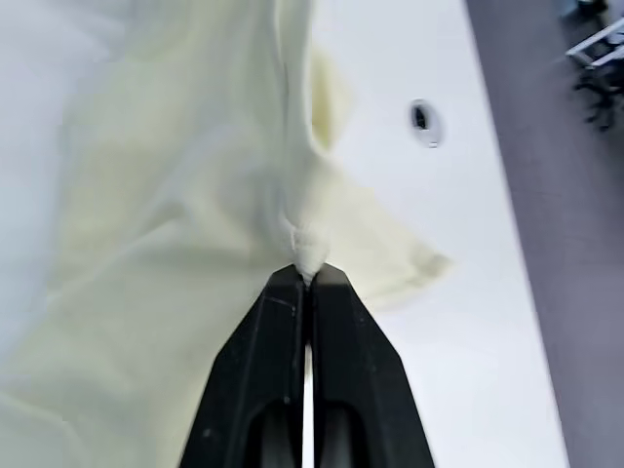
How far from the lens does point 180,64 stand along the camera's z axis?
7.98 inches

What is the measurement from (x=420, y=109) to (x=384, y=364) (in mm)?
368

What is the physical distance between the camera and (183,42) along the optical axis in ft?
0.679

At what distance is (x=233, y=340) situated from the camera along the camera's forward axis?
2.50 inches

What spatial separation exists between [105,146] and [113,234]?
0.174 ft

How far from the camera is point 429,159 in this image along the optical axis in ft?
1.115

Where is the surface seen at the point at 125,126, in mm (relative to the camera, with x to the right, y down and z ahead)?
(-112, -75, 178)

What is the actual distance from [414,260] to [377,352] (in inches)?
9.16

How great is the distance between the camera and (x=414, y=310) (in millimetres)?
274

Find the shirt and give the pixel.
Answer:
[175,245]

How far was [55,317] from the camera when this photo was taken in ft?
0.474

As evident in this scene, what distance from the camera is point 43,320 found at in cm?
14.2

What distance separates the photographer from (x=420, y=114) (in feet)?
1.152

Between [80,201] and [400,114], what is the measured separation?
1.015ft

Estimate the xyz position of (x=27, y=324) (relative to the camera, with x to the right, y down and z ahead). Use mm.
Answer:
(-135, 35, 139)
